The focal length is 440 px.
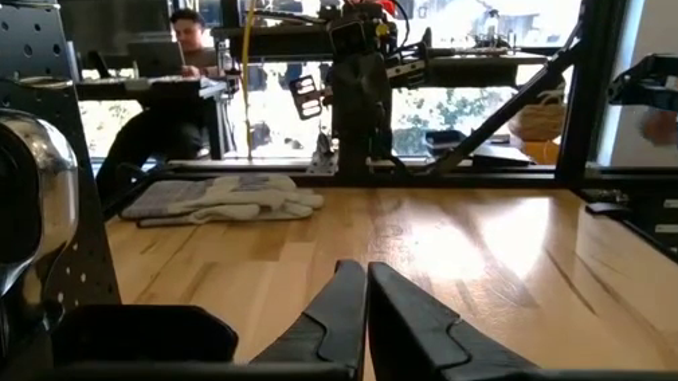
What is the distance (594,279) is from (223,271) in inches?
15.66

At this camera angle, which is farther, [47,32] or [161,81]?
[161,81]

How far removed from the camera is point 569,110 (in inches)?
28.15

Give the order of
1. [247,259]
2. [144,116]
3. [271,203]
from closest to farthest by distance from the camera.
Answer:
1. [247,259]
2. [271,203]
3. [144,116]

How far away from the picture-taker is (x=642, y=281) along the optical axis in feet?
1.50

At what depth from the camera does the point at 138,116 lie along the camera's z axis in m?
2.49

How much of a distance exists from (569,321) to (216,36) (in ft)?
3.29

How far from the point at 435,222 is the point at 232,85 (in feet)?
6.70

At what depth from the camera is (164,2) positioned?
3242 mm

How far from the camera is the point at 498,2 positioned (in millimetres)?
3185

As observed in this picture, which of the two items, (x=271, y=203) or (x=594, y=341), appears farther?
(x=271, y=203)

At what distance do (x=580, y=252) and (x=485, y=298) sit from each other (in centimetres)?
17.0

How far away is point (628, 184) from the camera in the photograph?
73.4 cm

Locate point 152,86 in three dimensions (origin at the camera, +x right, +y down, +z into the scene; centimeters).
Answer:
(-87.0, -48.4, 198.8)

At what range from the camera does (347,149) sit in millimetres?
746

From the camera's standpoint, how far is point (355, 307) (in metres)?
0.08

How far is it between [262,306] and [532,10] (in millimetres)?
3409

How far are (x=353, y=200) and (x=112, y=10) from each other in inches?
134.71

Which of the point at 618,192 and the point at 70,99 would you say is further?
the point at 618,192

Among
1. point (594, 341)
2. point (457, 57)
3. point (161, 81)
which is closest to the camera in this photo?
point (594, 341)

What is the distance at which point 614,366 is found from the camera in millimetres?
342

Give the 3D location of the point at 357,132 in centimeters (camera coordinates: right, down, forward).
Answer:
(3.0, -9.7, 73.3)

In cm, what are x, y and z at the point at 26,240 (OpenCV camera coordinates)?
(-9.2, 1.5, 12.1)
